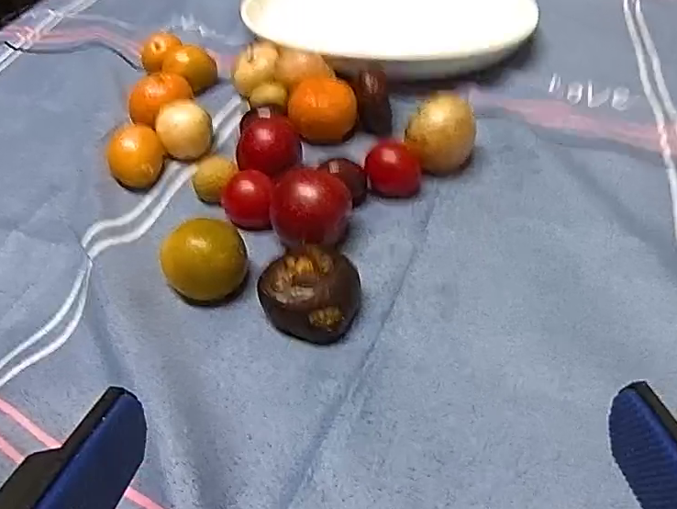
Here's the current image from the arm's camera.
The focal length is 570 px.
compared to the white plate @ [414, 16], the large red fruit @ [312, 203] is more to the left in this shot.
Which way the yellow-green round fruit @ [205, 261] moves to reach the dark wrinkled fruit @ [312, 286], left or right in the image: right.
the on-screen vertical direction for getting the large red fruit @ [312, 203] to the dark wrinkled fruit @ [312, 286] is down
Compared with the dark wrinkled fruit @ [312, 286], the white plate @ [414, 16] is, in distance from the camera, farther.
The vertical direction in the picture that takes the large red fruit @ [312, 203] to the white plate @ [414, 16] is up.
